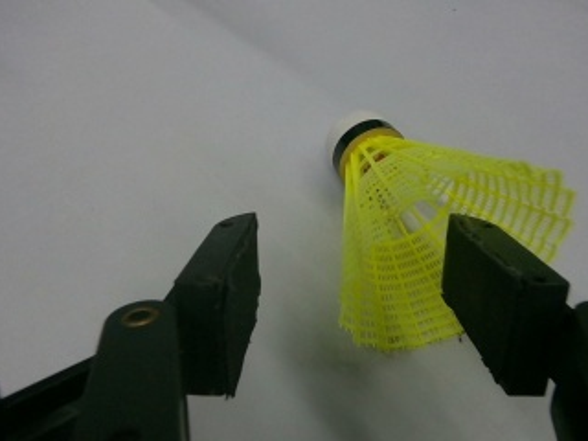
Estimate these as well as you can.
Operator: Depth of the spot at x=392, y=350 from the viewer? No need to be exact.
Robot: 12 centimetres
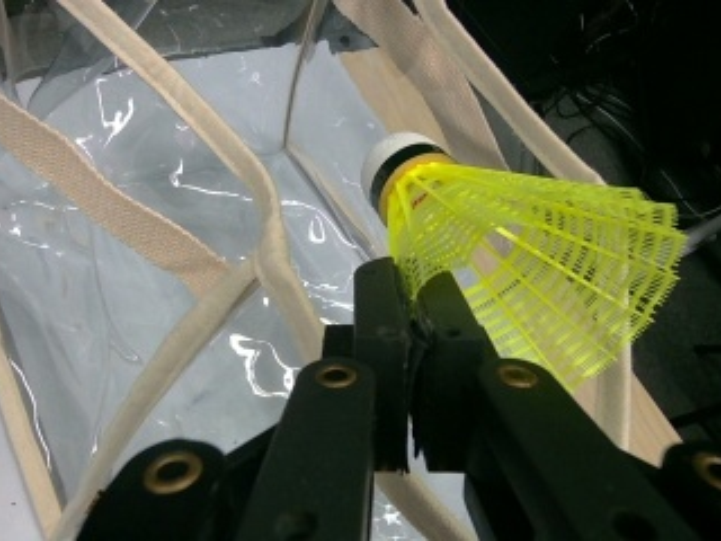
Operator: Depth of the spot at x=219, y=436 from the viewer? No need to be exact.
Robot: 28 centimetres
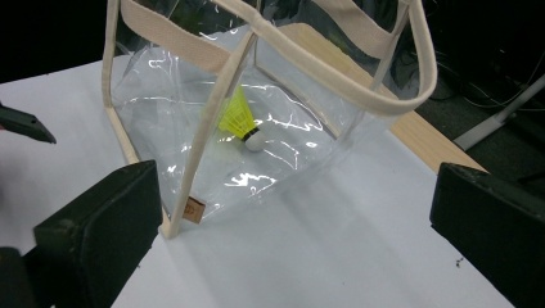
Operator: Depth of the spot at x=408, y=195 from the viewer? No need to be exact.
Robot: 34 centimetres
